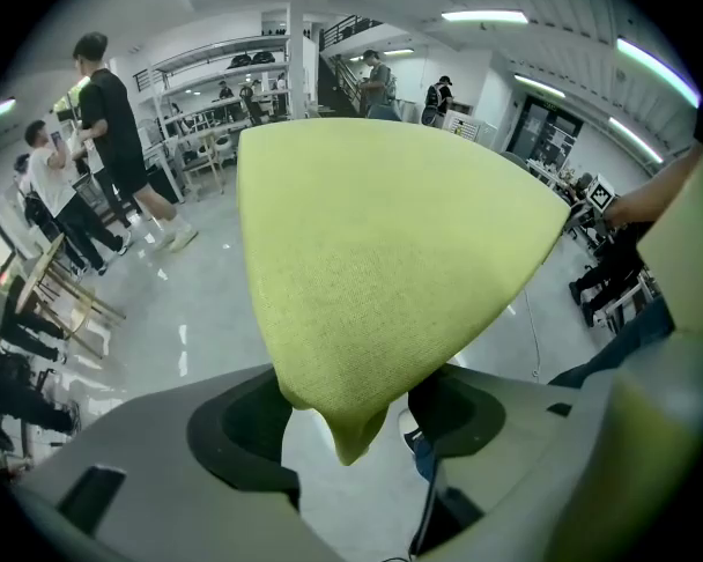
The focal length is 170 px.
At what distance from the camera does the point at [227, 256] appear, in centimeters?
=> 132.2 centimeters
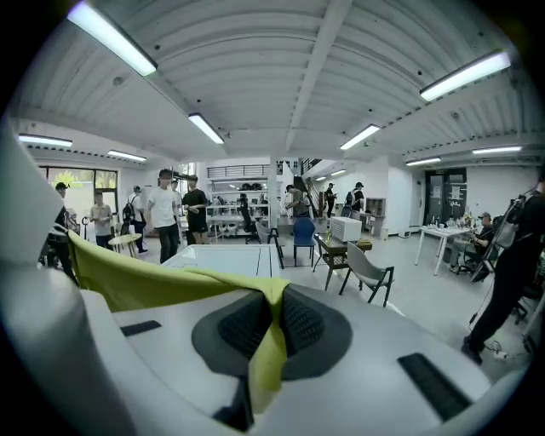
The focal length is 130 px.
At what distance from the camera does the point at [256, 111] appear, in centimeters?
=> 237.2 centimeters
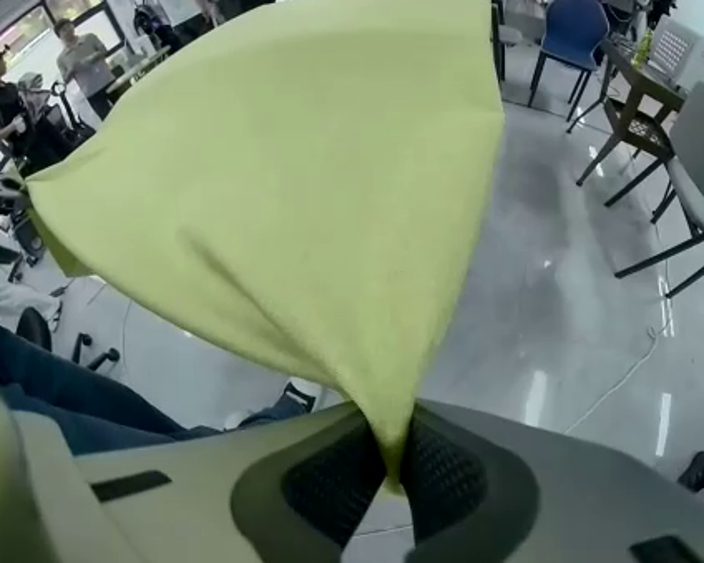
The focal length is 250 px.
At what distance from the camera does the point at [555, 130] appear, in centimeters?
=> 136.5 centimeters
